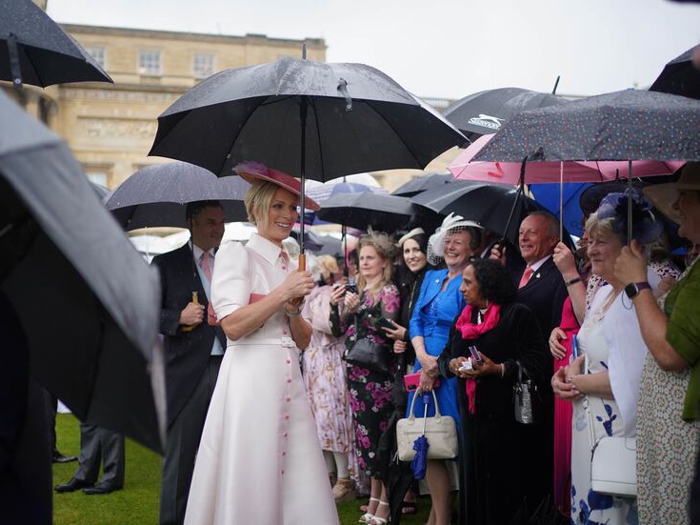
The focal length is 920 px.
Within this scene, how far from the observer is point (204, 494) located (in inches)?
180

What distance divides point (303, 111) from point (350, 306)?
2.97 m

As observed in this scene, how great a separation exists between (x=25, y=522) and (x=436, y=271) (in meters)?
4.94

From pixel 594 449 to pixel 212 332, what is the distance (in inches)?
105

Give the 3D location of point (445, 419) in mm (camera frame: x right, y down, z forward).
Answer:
(663, 1094, 6431)

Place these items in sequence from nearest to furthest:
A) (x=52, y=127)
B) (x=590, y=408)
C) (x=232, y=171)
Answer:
(x=590, y=408)
(x=232, y=171)
(x=52, y=127)

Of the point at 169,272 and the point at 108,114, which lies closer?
the point at 169,272

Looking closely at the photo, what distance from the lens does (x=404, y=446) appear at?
6414 millimetres

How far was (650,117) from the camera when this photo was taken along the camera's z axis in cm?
383

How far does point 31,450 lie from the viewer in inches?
106

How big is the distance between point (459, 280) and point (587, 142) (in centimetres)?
309

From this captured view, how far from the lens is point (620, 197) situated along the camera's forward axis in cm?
497

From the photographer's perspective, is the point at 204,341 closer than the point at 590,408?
No

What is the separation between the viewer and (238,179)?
6.82 m

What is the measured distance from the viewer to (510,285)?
6036 mm

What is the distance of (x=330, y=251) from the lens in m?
13.5

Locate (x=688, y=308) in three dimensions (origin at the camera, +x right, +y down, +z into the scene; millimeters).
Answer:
(1236, 167, 3368)

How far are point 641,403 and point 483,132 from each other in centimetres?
321

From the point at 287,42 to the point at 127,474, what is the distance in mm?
42725

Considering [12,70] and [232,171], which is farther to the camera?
[232,171]

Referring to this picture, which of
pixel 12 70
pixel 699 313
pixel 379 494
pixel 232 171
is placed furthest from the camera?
pixel 379 494

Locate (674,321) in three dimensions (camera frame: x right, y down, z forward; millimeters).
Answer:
(1208, 220, 3427)

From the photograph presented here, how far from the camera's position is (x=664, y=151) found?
12.0ft
